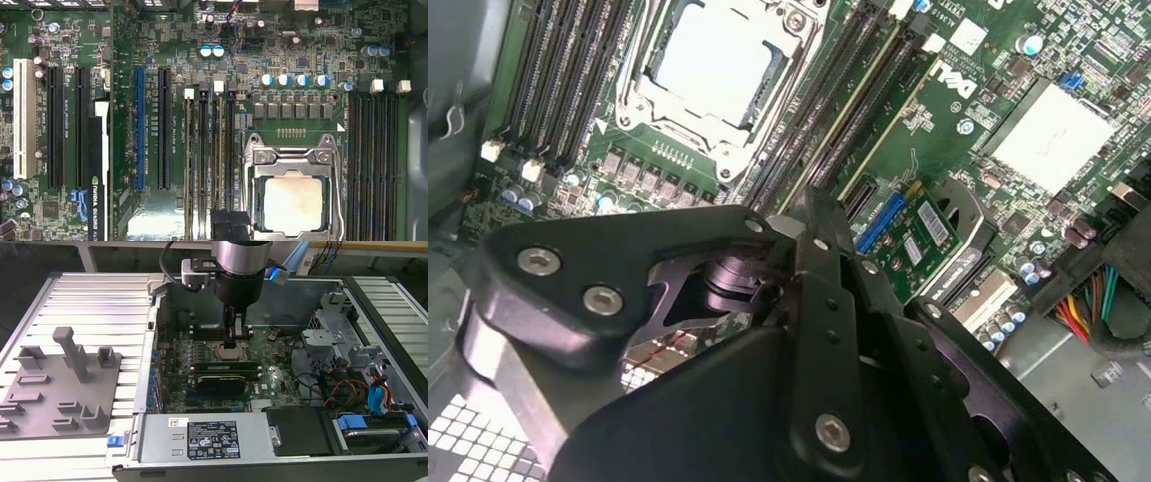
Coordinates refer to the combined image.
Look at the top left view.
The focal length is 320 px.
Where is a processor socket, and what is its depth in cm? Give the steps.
Position in the image: (294, 204)
Edges: (244, 193), (339, 193)
Span in the image = 339 - 244 = 95 px
Actual span ≈ 7.3 cm
Distance from the camera = focal length × actual span / span in the image = 320 × 7.3 / 95 = 24.6 cm
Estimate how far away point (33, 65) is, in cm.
23.1
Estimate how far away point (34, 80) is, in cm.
23.4
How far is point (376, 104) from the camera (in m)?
0.241
